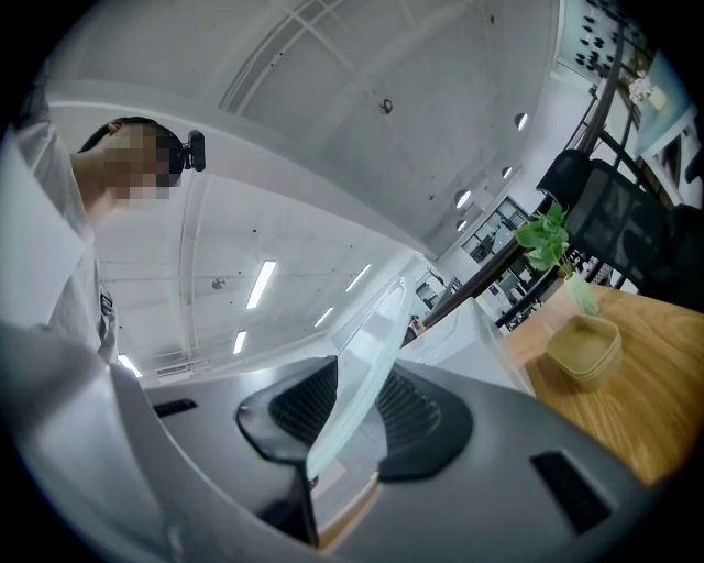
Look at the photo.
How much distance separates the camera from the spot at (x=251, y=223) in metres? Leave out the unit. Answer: 2.25
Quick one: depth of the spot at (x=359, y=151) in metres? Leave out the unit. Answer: 1.81
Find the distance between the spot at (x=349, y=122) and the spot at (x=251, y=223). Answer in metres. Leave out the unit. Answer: 1.94
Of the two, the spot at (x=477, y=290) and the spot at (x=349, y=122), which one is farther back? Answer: spot at (x=349, y=122)
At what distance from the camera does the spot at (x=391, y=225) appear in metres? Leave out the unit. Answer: 2.25
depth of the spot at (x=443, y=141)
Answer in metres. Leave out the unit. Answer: 2.25
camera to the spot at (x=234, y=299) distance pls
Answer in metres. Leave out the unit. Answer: 2.97
